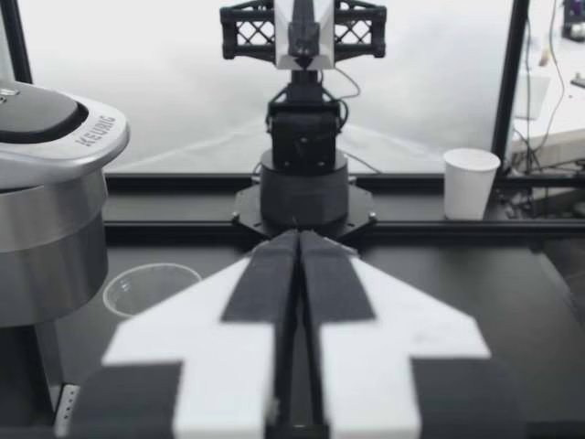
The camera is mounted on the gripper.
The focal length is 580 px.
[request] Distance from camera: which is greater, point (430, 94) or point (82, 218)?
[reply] Point (430, 94), by depth.
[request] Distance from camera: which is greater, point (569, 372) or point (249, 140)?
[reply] Point (249, 140), by depth.
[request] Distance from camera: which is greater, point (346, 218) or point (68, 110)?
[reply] Point (346, 218), by depth.
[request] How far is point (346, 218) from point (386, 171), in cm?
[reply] approx 22.8 centimeters
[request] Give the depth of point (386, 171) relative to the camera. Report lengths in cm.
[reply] That's 96.4 centimeters.
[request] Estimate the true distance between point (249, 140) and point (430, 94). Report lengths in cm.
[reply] It's about 32.8 centimeters.
